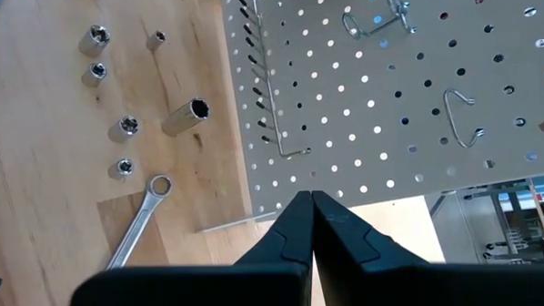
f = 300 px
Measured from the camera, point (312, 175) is 30.6 centimetres away.
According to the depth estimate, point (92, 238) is 23.5 centimetres from the camera.
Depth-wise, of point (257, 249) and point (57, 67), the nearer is point (257, 249).
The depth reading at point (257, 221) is 35.8 centimetres.
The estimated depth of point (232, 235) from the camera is 33.2 centimetres.
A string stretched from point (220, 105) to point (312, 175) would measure 14.9 centimetres.
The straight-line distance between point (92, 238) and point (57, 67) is 14.2 centimetres.
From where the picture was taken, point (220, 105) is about 36.9 centimetres away.
